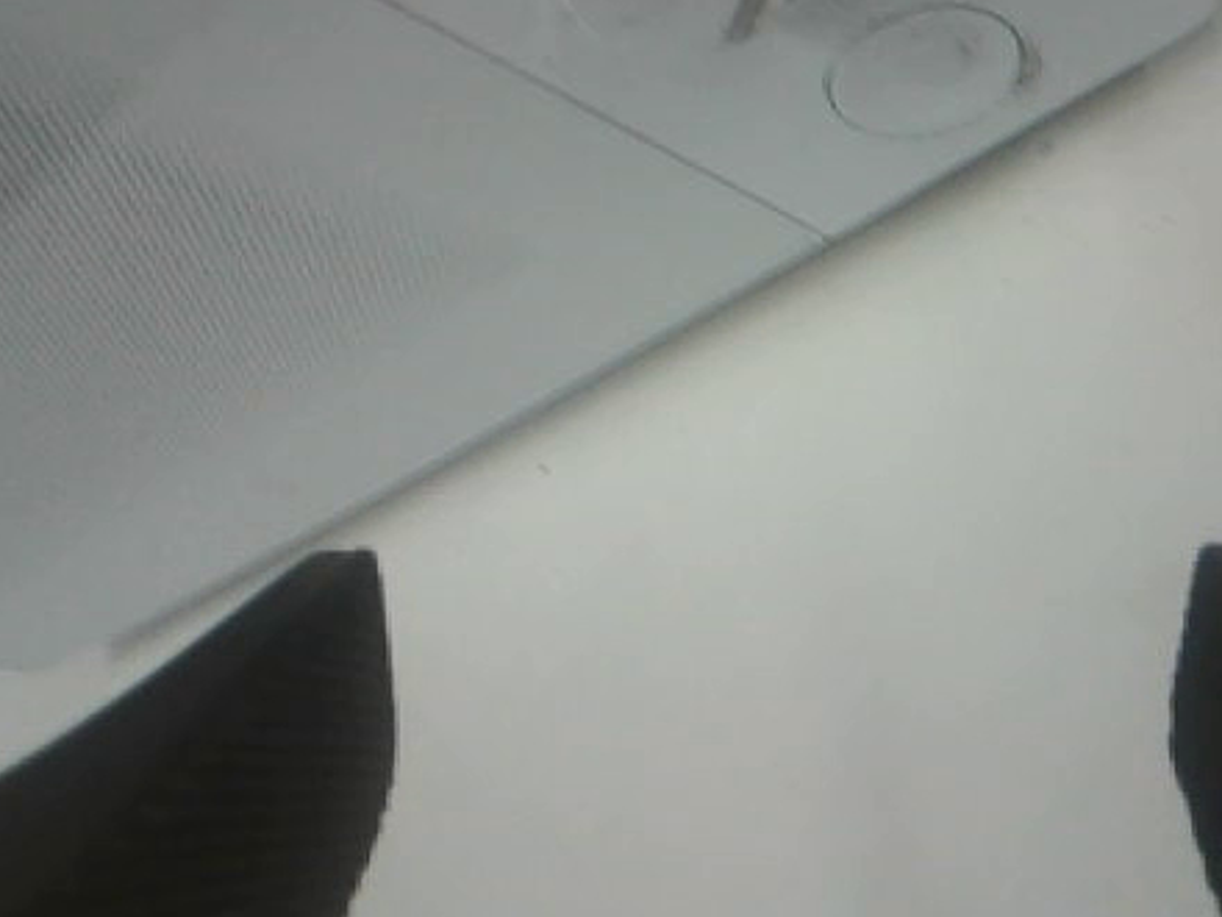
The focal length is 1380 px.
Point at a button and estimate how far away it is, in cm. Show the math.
Position in the image: (931, 68)
Edges: (829, 91), (1026, 55)
Size in pixels = √((1026 - 829)² + (91 - 55)²) = 200 px
Actual size ≈ 3.6 cm
Depth = focal length × actual size / size in pixels = 1380 × 3.6 / 200 = 24.8 cm
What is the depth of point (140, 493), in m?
0.359
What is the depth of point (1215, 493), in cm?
23.7
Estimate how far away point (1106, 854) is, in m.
0.227
